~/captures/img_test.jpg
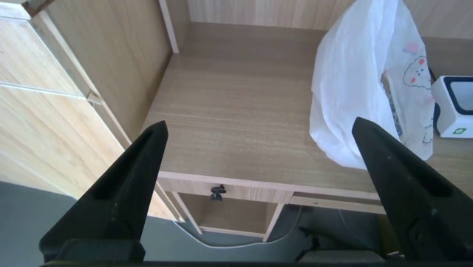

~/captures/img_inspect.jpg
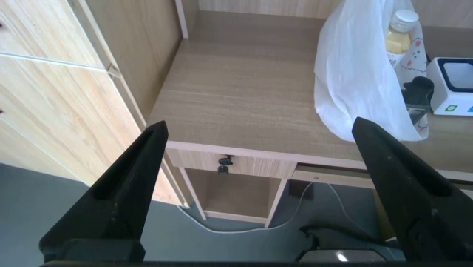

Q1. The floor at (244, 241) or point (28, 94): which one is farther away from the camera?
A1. It's the floor at (244, 241).

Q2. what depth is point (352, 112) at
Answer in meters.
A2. Approximately 0.411 m.

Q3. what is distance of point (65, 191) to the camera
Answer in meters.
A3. The depth is 1.184 m.

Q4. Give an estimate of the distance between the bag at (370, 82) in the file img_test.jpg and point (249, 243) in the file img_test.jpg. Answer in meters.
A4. It's about 0.857 m.

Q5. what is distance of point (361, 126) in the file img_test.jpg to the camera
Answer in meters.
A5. Close to 0.123 m.

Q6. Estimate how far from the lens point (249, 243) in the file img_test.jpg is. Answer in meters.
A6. Its depth is about 1.015 m.

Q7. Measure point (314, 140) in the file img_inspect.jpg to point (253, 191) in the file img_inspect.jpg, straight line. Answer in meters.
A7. approx 0.602 m

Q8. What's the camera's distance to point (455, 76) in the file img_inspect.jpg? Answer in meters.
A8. 0.481 m.

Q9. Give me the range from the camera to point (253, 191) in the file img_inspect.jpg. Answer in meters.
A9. Point (253, 191) in the file img_inspect.jpg sits about 1.016 m away.

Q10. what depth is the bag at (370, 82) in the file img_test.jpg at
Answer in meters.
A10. 0.349 m or so.

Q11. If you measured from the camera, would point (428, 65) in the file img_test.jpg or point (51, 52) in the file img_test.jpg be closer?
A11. The nearer one is point (51, 52) in the file img_test.jpg.

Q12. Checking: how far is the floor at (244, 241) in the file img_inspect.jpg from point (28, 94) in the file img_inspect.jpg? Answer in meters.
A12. Best guess: 0.875 m.

